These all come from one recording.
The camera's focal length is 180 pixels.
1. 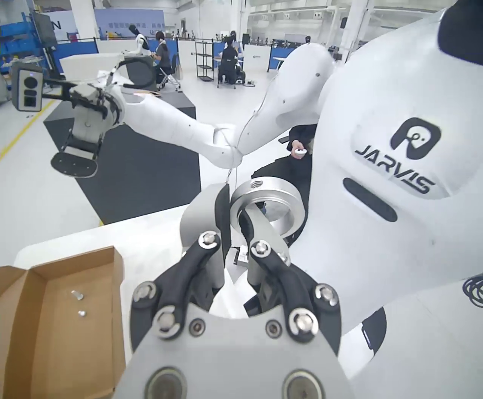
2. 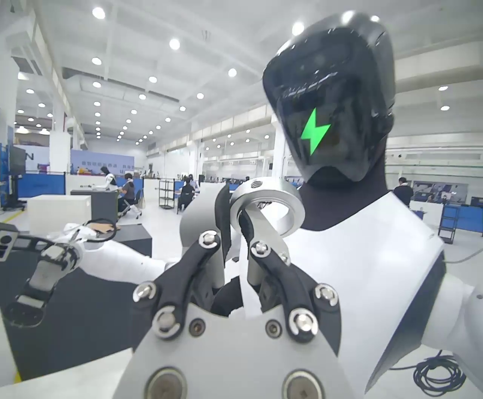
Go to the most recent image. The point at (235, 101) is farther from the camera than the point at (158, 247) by 2.783 m.
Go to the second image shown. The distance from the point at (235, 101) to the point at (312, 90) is 6.558 m.
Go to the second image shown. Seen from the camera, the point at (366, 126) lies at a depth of 0.223 m.
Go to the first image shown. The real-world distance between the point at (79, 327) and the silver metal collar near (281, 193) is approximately 0.566 m.
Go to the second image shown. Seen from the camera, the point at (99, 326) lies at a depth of 1.005 m.
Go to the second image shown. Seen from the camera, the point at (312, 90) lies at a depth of 0.223 m.
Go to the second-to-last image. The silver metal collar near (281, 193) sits 0.118 m from the camera.
